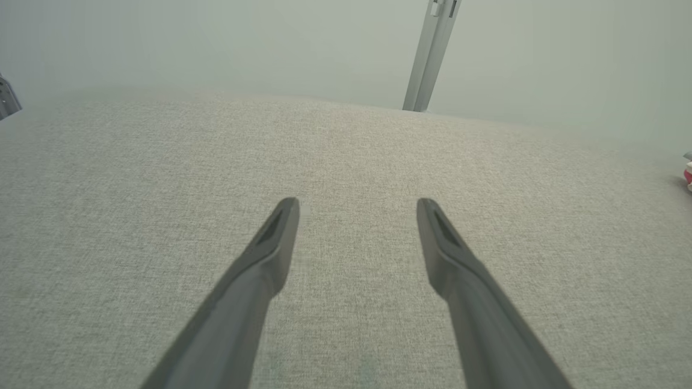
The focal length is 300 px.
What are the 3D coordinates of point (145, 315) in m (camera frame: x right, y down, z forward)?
(-0.110, 0.067, 0.159)

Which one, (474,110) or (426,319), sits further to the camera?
(474,110)

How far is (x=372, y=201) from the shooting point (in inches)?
9.71

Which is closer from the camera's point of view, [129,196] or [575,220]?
[129,196]

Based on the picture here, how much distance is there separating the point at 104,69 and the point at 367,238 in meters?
0.81

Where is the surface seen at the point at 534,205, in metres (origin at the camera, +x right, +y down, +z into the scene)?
(0.178, 0.011, 0.271)

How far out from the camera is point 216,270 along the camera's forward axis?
18.3 centimetres

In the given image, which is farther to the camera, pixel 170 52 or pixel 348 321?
pixel 170 52

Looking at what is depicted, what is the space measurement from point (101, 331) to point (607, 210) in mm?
419

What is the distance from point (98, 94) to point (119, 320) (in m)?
0.34

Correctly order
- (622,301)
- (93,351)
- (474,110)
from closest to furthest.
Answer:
(93,351), (622,301), (474,110)

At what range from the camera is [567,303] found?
0.645ft

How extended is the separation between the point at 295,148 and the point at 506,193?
21.3 cm

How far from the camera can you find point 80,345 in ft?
0.47

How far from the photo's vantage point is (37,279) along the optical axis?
0.17 metres

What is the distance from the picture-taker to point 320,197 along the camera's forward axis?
0.796 feet

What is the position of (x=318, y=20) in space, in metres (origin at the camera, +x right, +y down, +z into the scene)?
(-0.060, -0.385, 0.633)

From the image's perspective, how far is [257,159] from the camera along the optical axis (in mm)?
274

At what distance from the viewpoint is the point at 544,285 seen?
0.20 meters

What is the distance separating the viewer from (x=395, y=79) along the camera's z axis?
0.72 meters

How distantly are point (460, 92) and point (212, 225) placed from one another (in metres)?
0.74

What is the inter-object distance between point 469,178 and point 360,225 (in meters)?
0.14

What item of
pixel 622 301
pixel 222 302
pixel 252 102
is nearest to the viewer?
pixel 222 302
